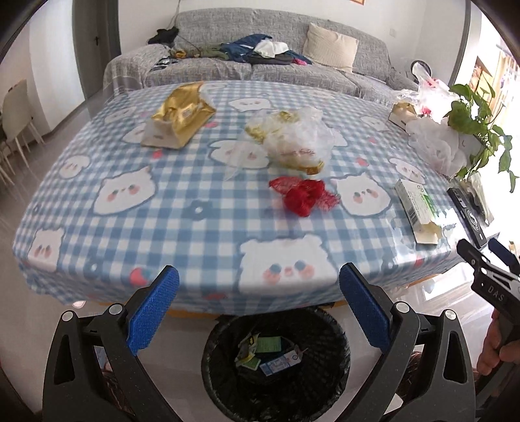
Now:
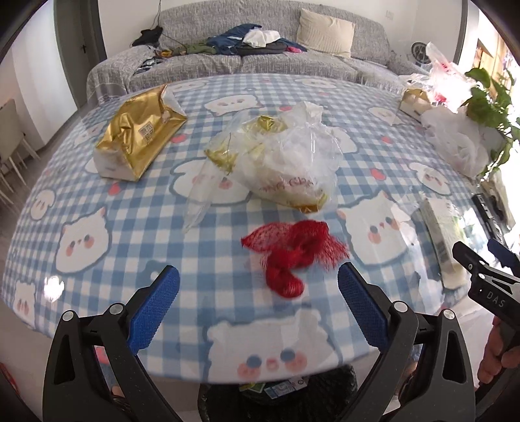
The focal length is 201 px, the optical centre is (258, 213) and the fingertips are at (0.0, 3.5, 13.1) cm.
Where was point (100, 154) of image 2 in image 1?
[153, 123]
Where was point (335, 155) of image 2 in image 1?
[330, 140]
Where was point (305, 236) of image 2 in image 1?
[309, 187]
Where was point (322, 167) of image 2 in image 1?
[321, 146]
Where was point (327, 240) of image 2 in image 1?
[324, 192]
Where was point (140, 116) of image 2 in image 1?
[183, 102]
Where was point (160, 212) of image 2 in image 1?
[202, 170]
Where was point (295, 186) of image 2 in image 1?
[303, 154]
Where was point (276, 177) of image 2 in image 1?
[291, 147]
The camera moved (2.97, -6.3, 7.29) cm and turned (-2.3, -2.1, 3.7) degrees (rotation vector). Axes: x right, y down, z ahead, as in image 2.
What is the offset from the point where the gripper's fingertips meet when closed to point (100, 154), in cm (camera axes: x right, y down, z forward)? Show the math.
In image 1: (153, 123)
Lens distortion: too large to triangulate
Depth by eye ~ 17.0 cm
Right of the camera ~ -18.2 cm
Down from the camera ~ -6.8 cm
From the fingertips = (right, down, depth) - fingertips = (-18.2, -6.8, 17.0) - (0.0, 3.5, 13.1) = (-18.2, -10.3, 3.9) cm
Between the fingers? no
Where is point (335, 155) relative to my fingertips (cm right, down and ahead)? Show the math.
In image 1: (330, 140)
Lens distortion: too large to triangulate
Depth by eye ~ 17.3 cm
Right of the camera ~ 7.3 cm
Down from the camera ~ -5.5 cm
From the fingertips = (right, down, depth) - fingertips = (7.3, -5.5, 17.3) - (0.0, 3.5, 13.1) = (7.3, -9.0, 4.2) cm
Between the fingers? no
